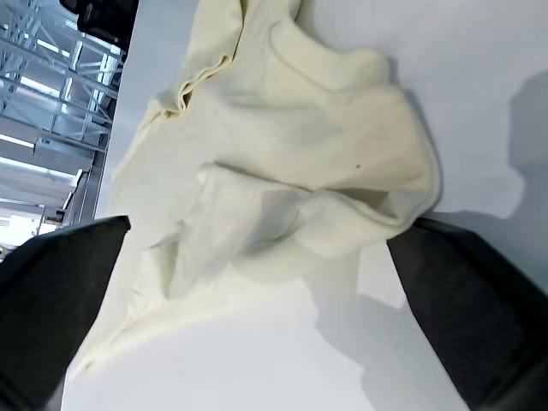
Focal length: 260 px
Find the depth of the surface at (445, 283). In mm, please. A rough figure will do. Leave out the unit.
63
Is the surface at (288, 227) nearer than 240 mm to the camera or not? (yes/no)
Yes
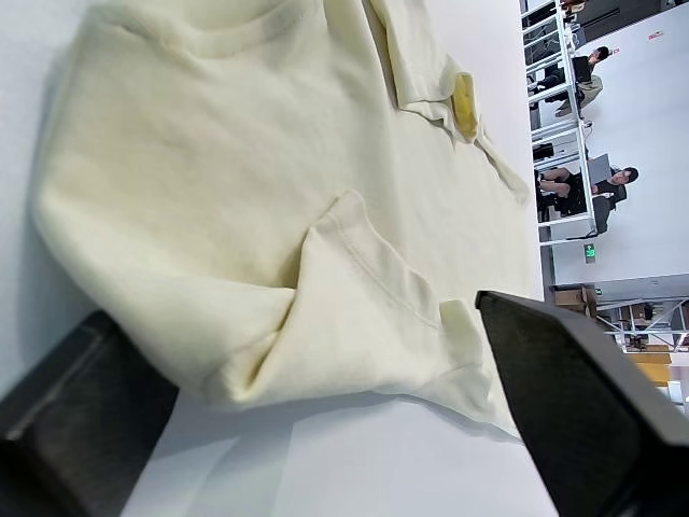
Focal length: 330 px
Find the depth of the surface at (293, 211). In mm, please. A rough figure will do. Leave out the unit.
117
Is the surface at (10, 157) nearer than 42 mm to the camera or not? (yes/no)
No
